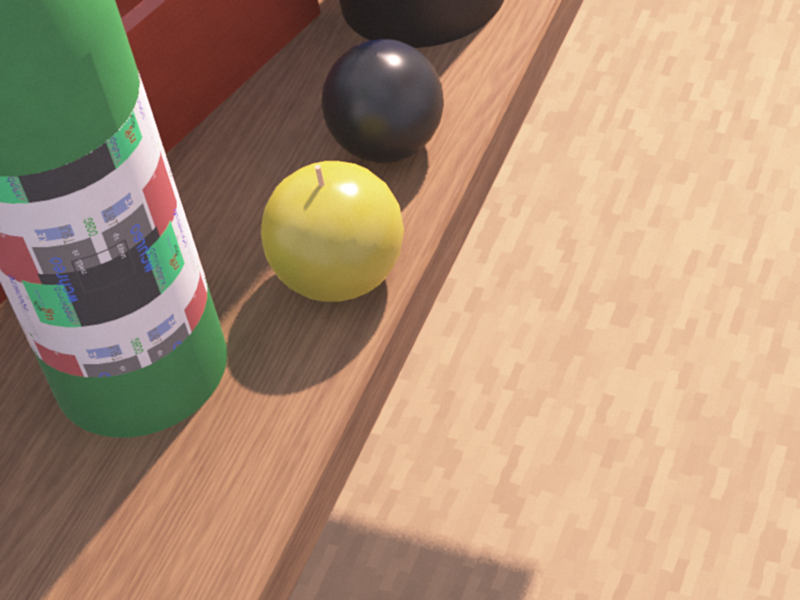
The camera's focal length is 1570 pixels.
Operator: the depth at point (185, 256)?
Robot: about 0.616 metres
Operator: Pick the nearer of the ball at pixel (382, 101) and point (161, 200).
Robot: point (161, 200)
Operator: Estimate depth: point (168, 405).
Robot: about 0.644 metres
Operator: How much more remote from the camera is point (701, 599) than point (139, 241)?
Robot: about 0.751 metres
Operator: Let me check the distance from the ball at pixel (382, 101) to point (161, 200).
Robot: about 0.149 metres
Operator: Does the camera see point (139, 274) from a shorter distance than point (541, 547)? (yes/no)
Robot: yes
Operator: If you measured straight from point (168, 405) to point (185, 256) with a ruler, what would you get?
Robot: about 0.067 metres
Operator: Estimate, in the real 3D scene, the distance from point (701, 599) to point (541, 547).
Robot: about 0.146 metres
